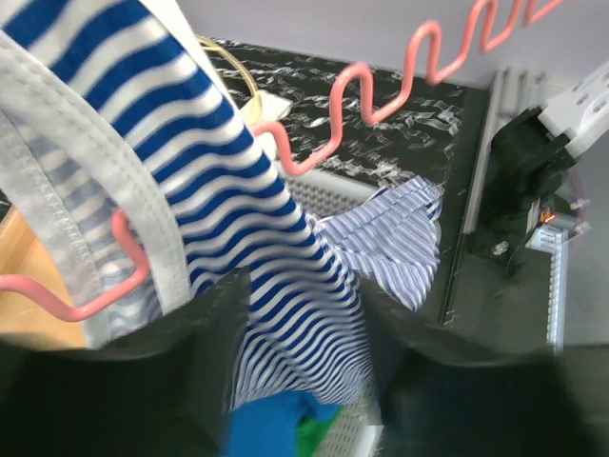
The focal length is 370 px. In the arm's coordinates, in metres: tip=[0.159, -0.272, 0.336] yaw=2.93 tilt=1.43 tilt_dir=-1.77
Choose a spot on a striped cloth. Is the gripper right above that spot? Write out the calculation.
Striped cloth: pixel (108, 54)
Where the gripper would land: (322, 401)
Gap right in the picture ≈ -0.042 m
Gap up in the picture ≈ 0.023 m
Picture right, in the arm's axes = (cos(yaw), sin(yaw)) = (cos(2.93), sin(2.93)) = (-0.978, 0.210)
Picture up, in the arm's axes = (-sin(yaw), cos(yaw)) = (-0.210, -0.978)
Move = gap right × picture right + gap up × picture up = -0.042 × (-0.978, 0.210) + 0.023 × (-0.210, -0.978) = (0.036, -0.031) m
Goal = tip + move = (0.159, -0.272) + (0.036, -0.031) = (0.195, -0.303) m
Distance to move = √(0.036² + (-0.031)²) = 0.048 m
Lined up (within 0.02 m)? 0.048 ≥ 0.02, so no
